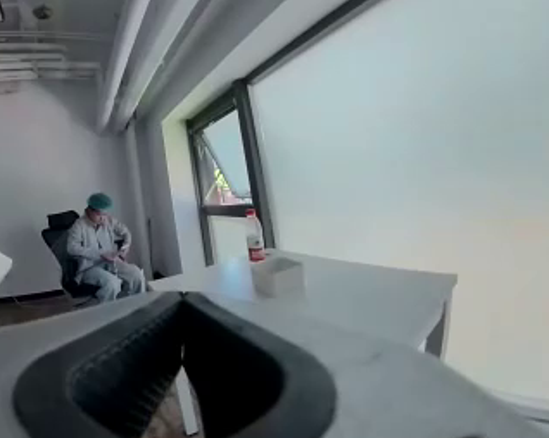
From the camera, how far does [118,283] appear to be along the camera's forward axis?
1.750 m

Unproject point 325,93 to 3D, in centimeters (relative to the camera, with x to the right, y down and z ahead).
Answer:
(28.3, -60.9, 125.3)

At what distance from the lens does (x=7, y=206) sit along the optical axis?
1.901 m

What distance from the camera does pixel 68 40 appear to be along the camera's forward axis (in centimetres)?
187.0

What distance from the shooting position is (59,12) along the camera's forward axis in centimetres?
148.8

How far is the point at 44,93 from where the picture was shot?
6.538ft

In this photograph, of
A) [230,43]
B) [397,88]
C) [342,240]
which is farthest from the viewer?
[342,240]

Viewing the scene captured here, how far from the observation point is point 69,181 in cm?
231.7

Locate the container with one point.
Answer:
(280,273)

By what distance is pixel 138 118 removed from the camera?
7.949 feet

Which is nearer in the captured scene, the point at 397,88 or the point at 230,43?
the point at 397,88

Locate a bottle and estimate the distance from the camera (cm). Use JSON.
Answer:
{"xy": [251, 231], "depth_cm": 96.8}

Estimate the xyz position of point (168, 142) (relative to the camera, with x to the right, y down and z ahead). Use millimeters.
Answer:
(-927, -676, 2118)

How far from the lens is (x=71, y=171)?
231.8 cm

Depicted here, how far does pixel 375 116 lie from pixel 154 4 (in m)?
1.241

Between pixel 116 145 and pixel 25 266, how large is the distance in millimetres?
1828

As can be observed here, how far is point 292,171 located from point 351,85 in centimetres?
58.7

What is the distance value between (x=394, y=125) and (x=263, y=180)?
84.9cm

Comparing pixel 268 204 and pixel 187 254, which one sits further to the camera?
pixel 187 254
